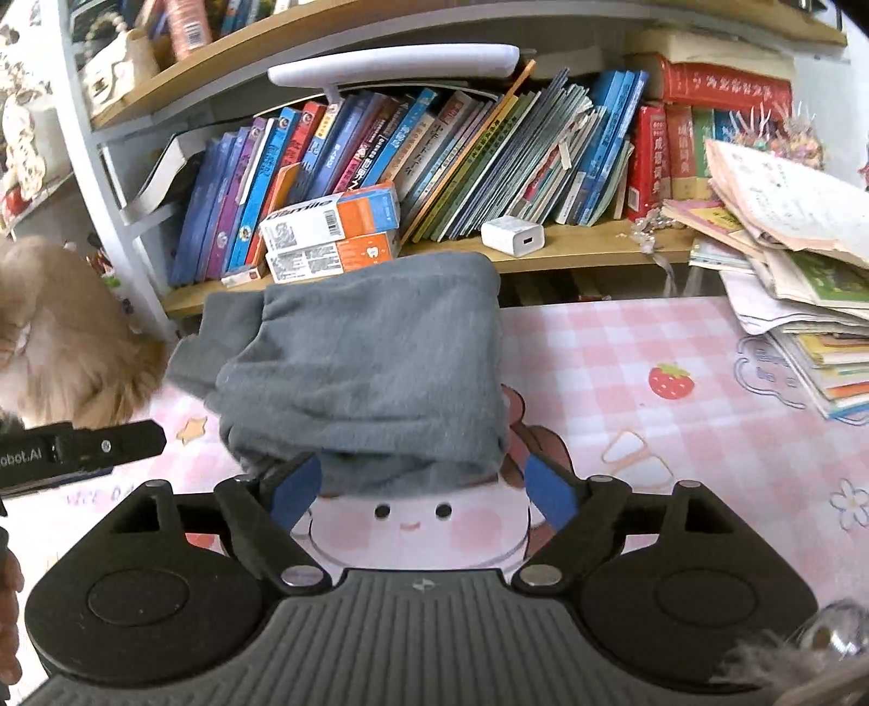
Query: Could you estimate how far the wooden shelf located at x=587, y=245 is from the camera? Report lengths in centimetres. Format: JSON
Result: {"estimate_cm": 38.7}
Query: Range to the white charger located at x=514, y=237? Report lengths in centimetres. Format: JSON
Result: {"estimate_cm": 37.1}
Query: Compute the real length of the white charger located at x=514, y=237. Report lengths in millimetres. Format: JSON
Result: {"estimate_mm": 67}
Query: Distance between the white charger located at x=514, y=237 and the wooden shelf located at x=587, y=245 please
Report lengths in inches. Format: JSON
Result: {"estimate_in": 3.4}
